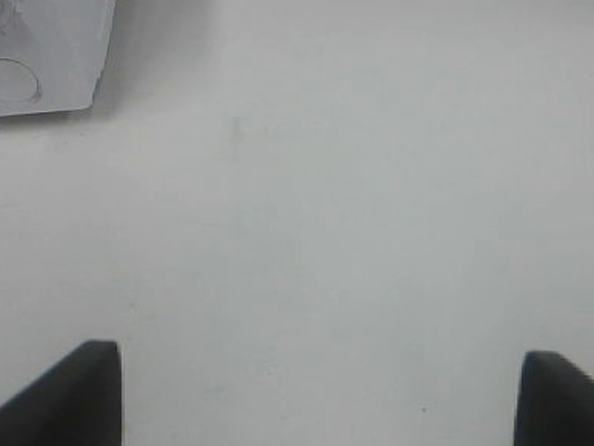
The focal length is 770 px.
**Question:** The spot at pixel (10, 111) is how far from the spot at pixel (214, 76)?
[A] 3.8 inches
[B] 5.5 inches
**Answer:** B

**Question:** The spot at pixel (577, 37) is how far from the spot at pixel (443, 219)?
[A] 11.6 inches
[B] 17.0 inches
[C] 5.4 inches
[D] 7.9 inches
**Answer:** D

**Question:** The spot at pixel (31, 211) is how far from the spot at pixel (522, 73)?
[A] 13.3 inches
[B] 6.3 inches
[C] 59.0 inches
[D] 28.0 inches
**Answer:** A

**Question:** Tell me the distance from the camera to the spot at pixel (553, 251).
[A] 8.2 inches
[B] 16.8 inches
**Answer:** B

**Question:** how far away is the spot at pixel (577, 37) from the camera in this shot
[A] 21.5 inches
[B] 10.4 inches
**Answer:** A

**Question:** From this vantage point, how far off is the spot at pixel (31, 211)?
[A] 13.2 inches
[B] 19.0 inches
[C] 39.6 inches
[D] 27.5 inches
**Answer:** B

